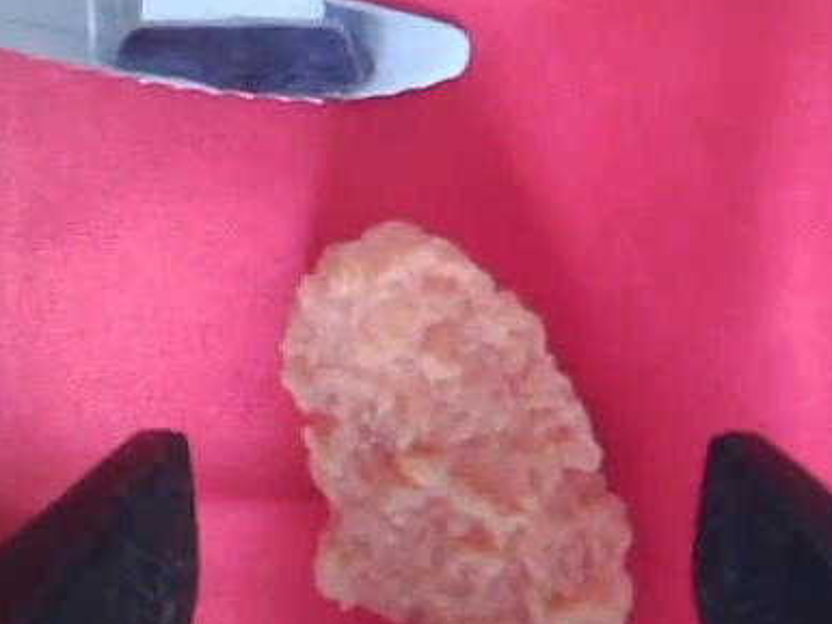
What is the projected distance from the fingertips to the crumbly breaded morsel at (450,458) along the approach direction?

0.6 in

